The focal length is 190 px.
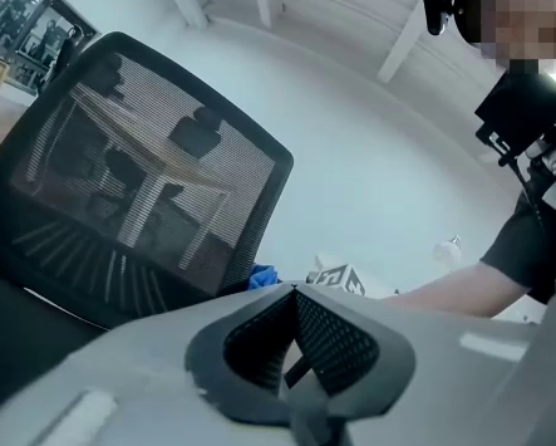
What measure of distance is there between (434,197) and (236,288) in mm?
2400

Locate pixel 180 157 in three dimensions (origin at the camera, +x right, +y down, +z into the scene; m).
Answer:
(-0.167, -0.105, 0.288)

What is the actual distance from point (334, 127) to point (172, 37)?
9.729 ft

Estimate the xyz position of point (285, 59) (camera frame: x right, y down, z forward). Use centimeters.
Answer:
(7.2, -196.4, 177.0)

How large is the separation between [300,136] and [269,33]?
1.52 m

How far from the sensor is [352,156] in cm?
185.0

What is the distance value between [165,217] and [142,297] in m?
0.14

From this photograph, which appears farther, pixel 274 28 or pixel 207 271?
pixel 274 28

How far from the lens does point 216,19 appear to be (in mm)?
1759

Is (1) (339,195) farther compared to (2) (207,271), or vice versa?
(1) (339,195)

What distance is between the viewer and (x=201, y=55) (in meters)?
1.88

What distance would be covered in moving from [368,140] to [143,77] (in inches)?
82.41

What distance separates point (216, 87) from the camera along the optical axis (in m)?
1.91

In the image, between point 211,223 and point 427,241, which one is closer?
point 211,223

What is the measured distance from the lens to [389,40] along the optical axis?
125.3cm

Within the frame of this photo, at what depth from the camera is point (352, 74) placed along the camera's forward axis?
1.67 meters

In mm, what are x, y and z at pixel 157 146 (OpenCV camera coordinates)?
(-200, -118, 266)

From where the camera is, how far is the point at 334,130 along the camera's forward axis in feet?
6.00

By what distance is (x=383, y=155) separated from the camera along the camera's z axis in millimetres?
1803

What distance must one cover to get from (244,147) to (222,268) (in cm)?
23.2

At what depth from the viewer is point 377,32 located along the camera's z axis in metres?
1.24
